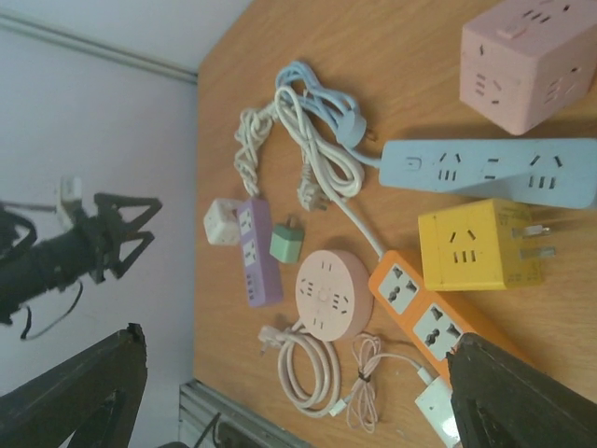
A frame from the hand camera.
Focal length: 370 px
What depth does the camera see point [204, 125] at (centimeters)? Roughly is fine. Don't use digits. eighty centimetres
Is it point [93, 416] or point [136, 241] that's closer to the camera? point [93, 416]
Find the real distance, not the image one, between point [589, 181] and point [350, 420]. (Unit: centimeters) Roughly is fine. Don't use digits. thirty-two centimetres
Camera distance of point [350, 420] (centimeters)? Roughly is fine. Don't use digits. forty centimetres
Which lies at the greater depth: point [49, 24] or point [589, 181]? point [49, 24]
